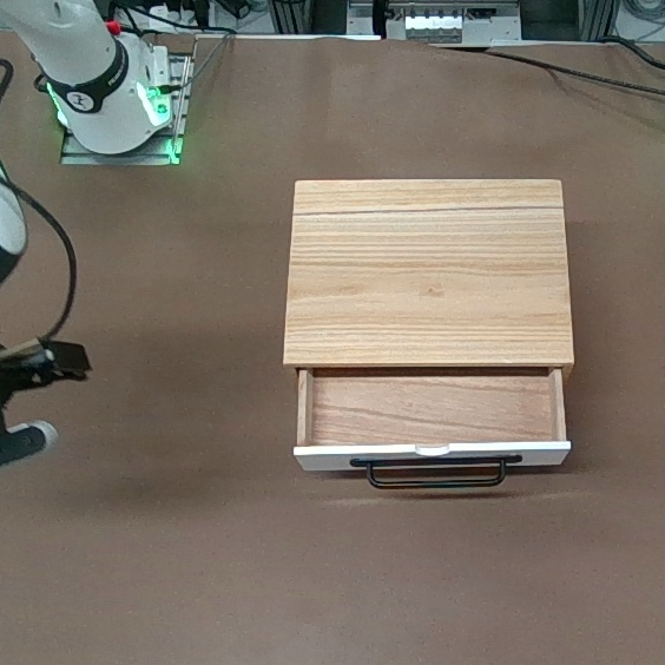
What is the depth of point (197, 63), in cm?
132.5
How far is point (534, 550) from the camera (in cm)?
105.9
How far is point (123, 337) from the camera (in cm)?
116.4
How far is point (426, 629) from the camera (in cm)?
102.6
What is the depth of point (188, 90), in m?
1.314
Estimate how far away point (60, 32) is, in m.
1.053
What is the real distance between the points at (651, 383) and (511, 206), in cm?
34.9
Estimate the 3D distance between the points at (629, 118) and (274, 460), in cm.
81.5
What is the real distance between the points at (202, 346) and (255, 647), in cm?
45.2
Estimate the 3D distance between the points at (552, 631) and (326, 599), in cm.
30.6
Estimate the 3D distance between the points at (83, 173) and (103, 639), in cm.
74.8
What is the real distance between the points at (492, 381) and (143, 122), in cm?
74.7
